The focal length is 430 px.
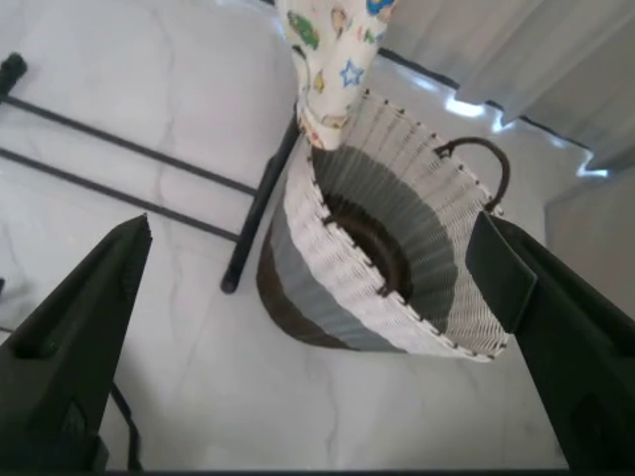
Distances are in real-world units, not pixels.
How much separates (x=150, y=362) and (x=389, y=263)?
0.59 m

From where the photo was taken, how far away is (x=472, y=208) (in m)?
0.84

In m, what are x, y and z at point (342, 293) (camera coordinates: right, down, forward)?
(0.042, 0.095, 0.741)

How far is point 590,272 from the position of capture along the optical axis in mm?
1279

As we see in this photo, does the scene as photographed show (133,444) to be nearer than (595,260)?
Yes

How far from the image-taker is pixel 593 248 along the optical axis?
4.275 feet

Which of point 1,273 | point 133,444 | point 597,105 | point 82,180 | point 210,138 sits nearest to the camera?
point 133,444

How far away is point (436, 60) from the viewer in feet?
4.78

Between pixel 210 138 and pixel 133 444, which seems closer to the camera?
pixel 133 444

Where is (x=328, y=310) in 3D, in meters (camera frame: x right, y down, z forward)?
(0.019, 0.137, 0.816)

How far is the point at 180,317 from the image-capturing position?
3.171 feet

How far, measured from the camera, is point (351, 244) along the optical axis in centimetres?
64.8

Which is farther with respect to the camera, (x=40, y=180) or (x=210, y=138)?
(x=210, y=138)

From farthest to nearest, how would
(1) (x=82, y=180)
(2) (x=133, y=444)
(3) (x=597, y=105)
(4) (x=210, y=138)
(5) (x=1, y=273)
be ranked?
(3) (x=597, y=105), (4) (x=210, y=138), (1) (x=82, y=180), (5) (x=1, y=273), (2) (x=133, y=444)

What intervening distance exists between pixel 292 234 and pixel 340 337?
25.6cm

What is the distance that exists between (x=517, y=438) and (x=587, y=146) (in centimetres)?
106.5

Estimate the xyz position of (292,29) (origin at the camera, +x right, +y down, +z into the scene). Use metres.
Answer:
(-0.030, -0.245, 0.504)

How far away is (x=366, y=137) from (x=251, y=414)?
651 millimetres

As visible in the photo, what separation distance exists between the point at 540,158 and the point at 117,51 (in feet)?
4.66

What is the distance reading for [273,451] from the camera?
0.94 m

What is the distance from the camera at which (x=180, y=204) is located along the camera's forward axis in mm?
1064

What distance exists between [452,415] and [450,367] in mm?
116

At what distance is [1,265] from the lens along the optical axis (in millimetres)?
874
